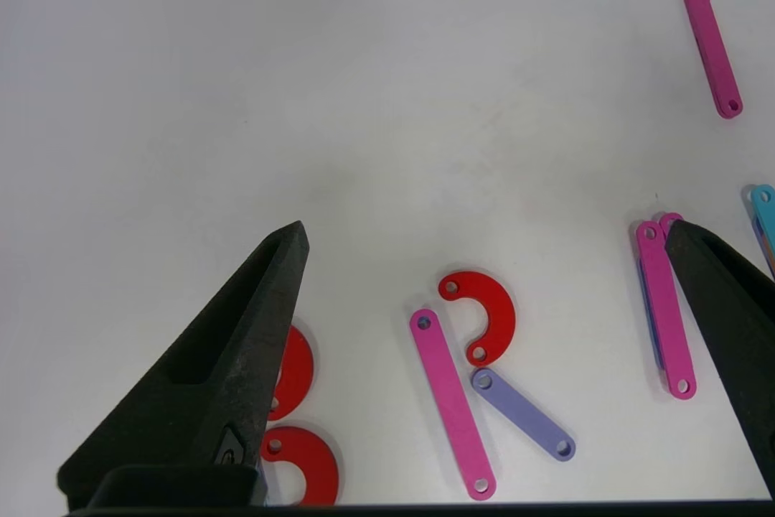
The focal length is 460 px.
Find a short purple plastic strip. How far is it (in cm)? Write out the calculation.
Location: (489, 385)
Opposite edges: (475, 373), (573, 456)
Span in pixels = √((573 - 475)² + (456 - 373)²) = 128 px
Physical span ≈ 9.0 cm
Distance = focal length × physical span / span in pixels = 460 × 9.0 / 128 = 32.3 cm
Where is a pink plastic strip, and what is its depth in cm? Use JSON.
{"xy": [451, 401], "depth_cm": 31.1}
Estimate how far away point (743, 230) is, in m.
0.363
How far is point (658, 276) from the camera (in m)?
0.339
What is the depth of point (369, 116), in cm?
34.9
